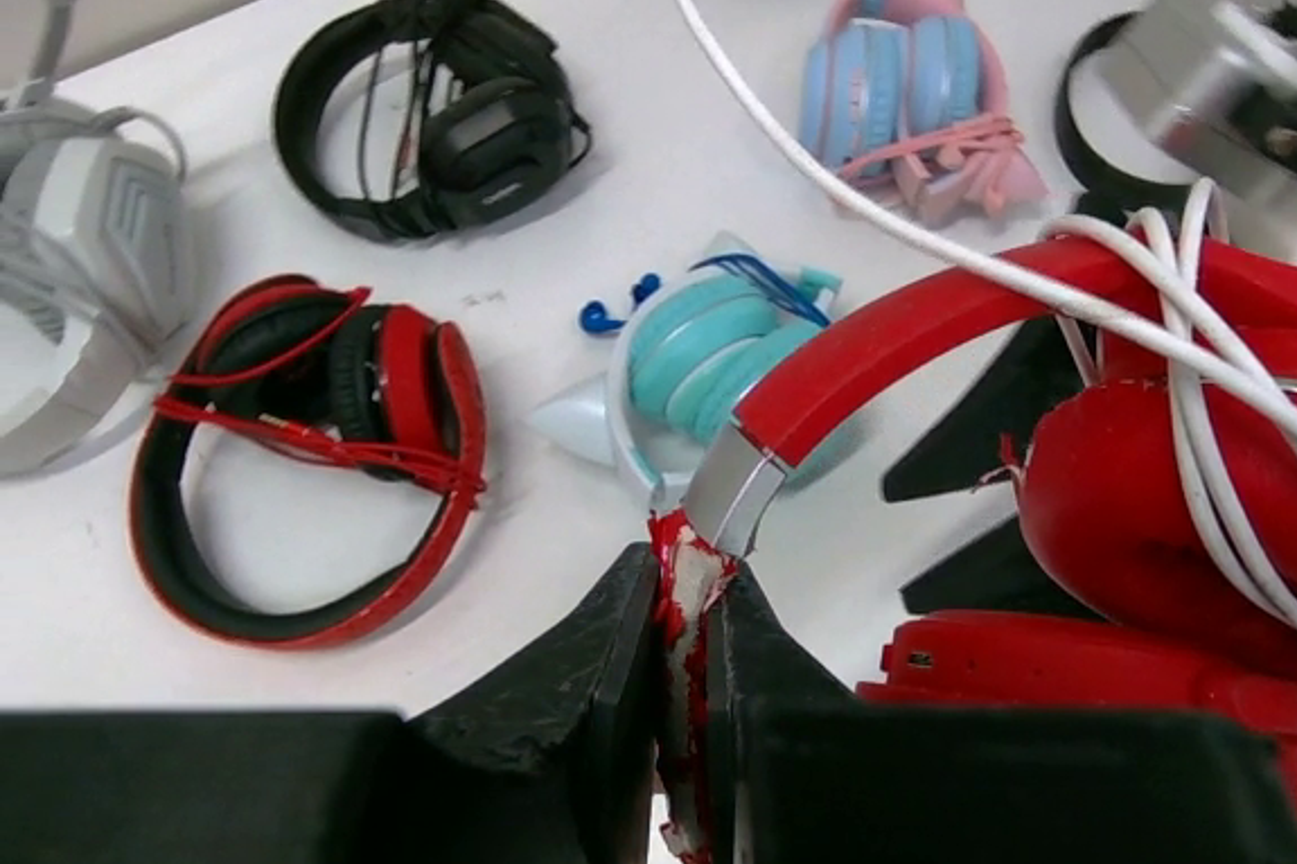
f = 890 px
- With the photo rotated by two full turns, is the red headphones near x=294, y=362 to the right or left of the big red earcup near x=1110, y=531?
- Left.
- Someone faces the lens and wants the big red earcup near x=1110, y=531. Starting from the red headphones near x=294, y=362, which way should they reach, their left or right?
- Left.
